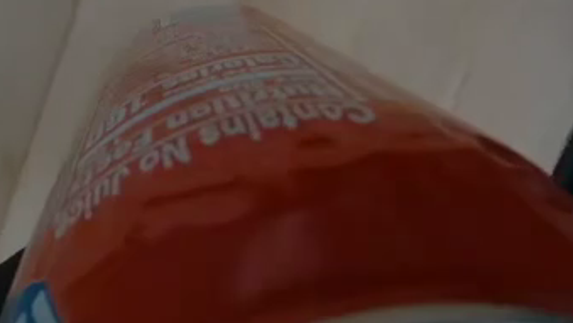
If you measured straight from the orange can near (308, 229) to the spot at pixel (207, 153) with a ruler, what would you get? 1.6 cm
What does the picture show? A blurry close-up of a red drink can with upside-down white printing, in front of a pale background.
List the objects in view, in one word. Can
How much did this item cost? Can't tell from the photo.
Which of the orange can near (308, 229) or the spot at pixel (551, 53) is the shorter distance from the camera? the orange can near (308, 229)
